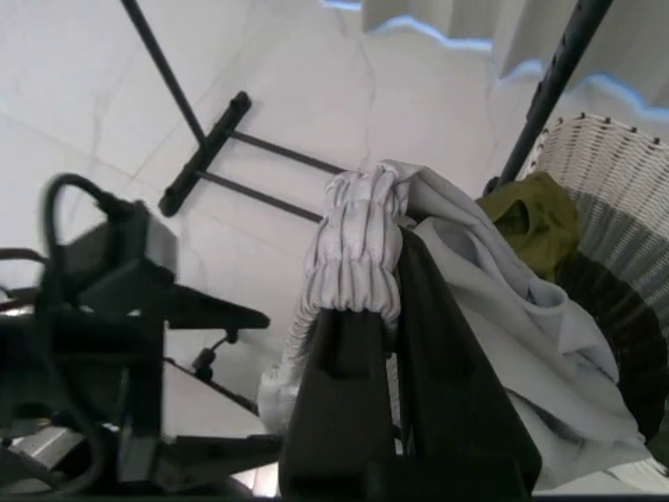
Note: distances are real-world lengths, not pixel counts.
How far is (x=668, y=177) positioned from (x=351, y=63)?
36.52 inches

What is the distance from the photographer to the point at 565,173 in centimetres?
72.6

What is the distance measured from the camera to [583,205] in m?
0.771

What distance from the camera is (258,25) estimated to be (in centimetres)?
141.3

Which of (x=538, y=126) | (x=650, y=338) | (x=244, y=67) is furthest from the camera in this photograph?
(x=244, y=67)

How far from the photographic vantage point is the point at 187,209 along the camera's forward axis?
1.149m

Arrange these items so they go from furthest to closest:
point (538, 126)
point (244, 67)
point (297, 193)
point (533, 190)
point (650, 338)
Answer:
point (244, 67), point (297, 193), point (650, 338), point (538, 126), point (533, 190)

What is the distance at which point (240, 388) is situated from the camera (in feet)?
3.105

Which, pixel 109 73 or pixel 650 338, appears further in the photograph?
pixel 109 73

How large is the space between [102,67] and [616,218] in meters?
1.436

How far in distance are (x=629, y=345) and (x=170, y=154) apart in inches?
45.36

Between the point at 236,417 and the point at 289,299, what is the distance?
1.214 ft

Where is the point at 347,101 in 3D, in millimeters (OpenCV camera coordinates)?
(37, -420, 1262)

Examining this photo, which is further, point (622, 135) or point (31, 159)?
point (31, 159)

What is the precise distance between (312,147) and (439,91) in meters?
0.394

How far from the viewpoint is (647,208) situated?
2.226 ft

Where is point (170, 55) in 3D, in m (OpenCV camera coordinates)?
(-0.503, -0.602, 1.382)

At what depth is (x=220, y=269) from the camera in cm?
107.4

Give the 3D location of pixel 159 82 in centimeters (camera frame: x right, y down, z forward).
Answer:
(-51.8, -49.7, 133.3)

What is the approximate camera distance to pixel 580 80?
1.175 m

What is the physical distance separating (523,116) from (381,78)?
406 millimetres

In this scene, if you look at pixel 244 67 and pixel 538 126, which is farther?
pixel 244 67

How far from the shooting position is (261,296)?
103.8cm
